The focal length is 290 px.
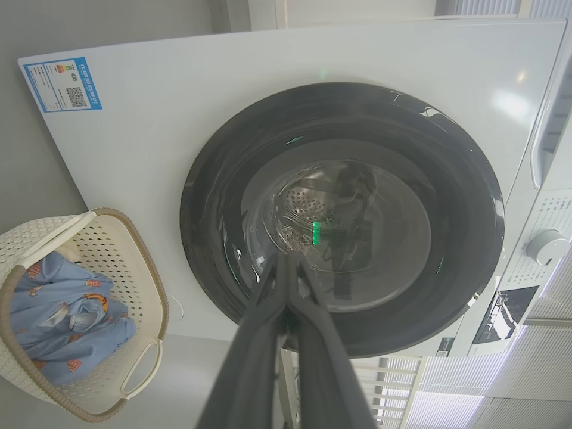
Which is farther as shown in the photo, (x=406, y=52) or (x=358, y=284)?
(x=358, y=284)

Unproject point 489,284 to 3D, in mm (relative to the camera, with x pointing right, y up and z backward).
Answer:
(334, -115, -471)

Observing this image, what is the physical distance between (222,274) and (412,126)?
1.191 feet

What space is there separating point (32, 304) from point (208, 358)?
0.803 meters

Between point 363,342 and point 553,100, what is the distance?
45.0 cm

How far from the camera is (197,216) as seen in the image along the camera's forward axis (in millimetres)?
441

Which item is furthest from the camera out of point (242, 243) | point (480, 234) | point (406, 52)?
point (242, 243)

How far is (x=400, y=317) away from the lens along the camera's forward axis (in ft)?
1.620

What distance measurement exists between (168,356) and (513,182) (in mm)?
871

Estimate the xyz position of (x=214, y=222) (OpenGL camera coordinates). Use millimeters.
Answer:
(-107, -12, -446)

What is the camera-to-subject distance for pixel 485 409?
2.034 meters

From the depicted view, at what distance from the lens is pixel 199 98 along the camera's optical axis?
0.372m

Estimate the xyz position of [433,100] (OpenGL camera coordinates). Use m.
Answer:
(0.171, 0.132, -0.332)

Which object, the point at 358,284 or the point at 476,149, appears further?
the point at 358,284

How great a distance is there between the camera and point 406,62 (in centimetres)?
31.6

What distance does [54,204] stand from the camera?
0.478 meters

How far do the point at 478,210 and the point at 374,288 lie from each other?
220 mm

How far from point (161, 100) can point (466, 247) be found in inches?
17.87

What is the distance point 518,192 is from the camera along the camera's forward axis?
37.8 cm

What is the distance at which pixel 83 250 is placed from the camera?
49.7cm

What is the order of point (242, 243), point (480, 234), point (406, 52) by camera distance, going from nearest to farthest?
point (406, 52)
point (480, 234)
point (242, 243)

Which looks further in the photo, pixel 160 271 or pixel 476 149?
pixel 160 271

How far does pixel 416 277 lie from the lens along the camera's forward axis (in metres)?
0.464
